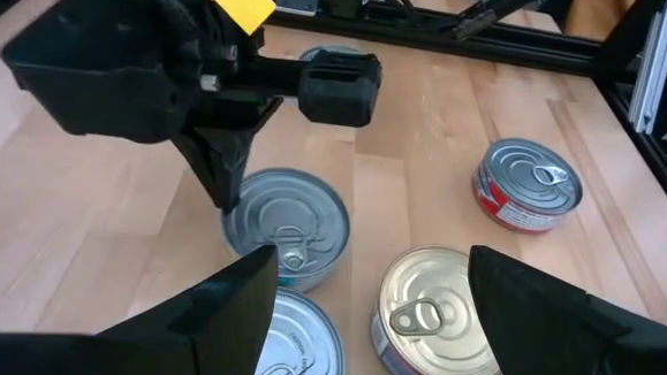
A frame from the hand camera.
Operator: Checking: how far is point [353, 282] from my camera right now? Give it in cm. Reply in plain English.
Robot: Point [353, 282] has a depth from the camera of 26.1 cm.
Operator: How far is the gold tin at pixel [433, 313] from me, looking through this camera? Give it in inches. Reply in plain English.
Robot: The gold tin at pixel [433, 313] appears at a camera distance of 8.3 in.
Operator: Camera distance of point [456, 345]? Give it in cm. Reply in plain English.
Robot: Along the camera's viewing axis, point [456, 345] is 20.2 cm out.
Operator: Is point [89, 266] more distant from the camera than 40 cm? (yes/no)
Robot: No.
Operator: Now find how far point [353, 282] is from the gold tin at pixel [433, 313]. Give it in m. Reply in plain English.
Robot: The Euclidean distance from the gold tin at pixel [433, 313] to point [353, 282] measures 0.066 m.
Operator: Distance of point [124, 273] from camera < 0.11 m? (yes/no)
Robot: No.
